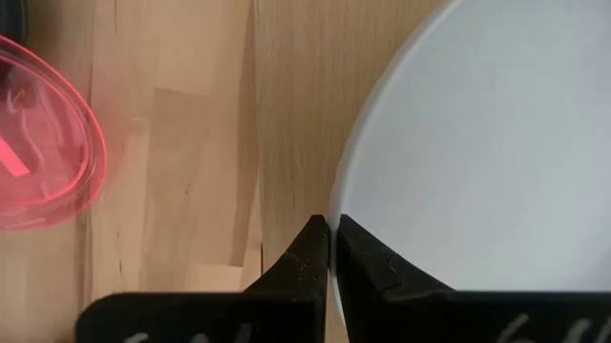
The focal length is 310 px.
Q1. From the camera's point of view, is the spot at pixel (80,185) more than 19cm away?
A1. Yes

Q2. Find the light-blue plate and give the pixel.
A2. (478,162)

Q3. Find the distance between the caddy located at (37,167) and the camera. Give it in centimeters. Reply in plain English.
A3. This photo doesn't show any caddy.

